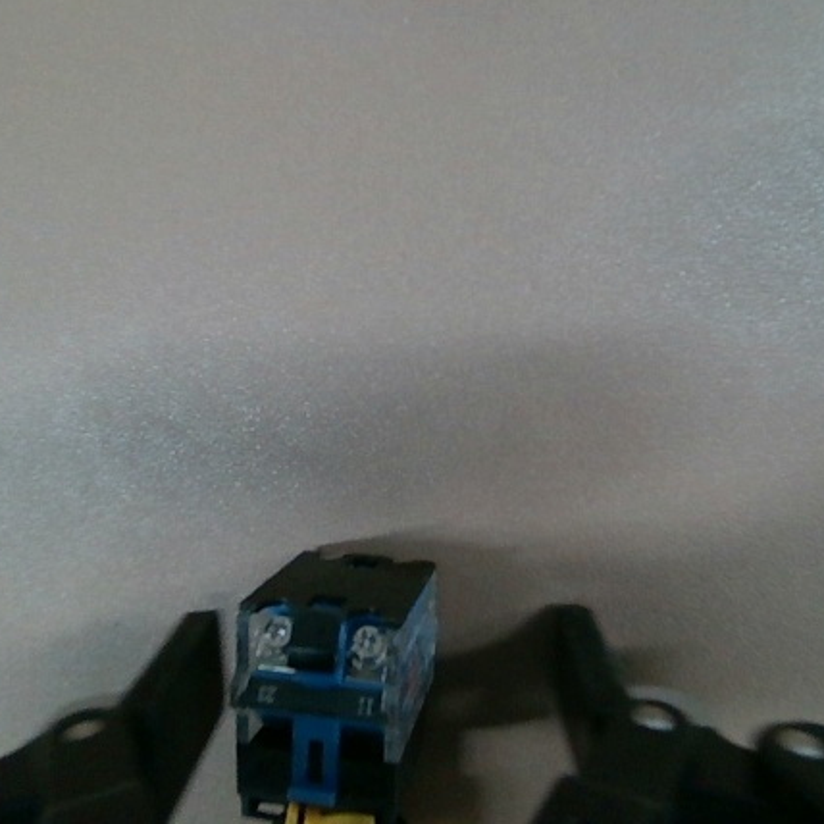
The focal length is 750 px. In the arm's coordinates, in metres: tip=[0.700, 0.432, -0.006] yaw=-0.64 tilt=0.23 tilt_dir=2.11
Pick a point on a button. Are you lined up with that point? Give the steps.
Button: at (334, 670)
Spot straight below the gripper: (388, 636)
Offset right in the image ≈ 0.001 m
Offset up in the image ≈ 0.008 m (measured parallel to the ground, though from here the point appears below the landing spot)
Image right, in the arm's axes = (cos(yaw), sin(yaw)) = (cos(-0.64), sin(-0.64)) = (0.802, -0.597)
Image up, in the arm's axes = (-sin(yaw), cos(yaw)) = (0.597, 0.802)
Move = offset right × image right + offset up × image up = 0.001 × (0.802, -0.597) + 0.008 × (0.597, 0.802) = (0.006, 0.006) m
New position = tip + move = (0.700, 0.432) + (0.006, 0.006) = (0.706, 0.438) m
Length of the move = √(0.006² + 0.006²) = 0.008 m
Lined up (within 0.02 m)? 0.008 < 0.02, so yes
